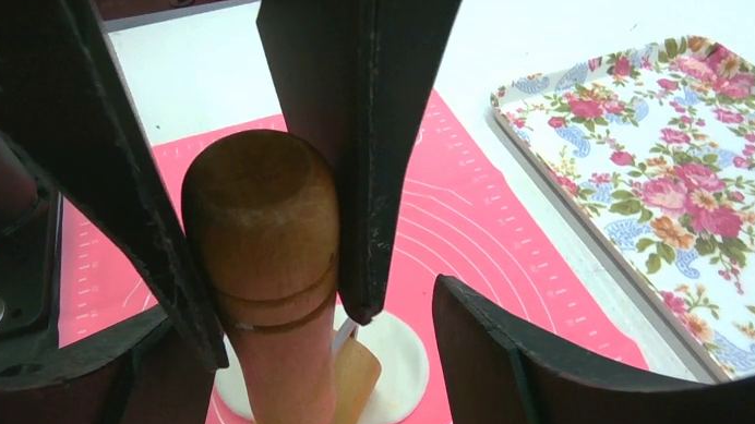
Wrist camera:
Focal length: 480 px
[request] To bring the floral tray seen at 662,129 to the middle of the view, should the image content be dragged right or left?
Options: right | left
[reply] left
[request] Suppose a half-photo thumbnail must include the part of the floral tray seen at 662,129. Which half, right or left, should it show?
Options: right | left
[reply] right
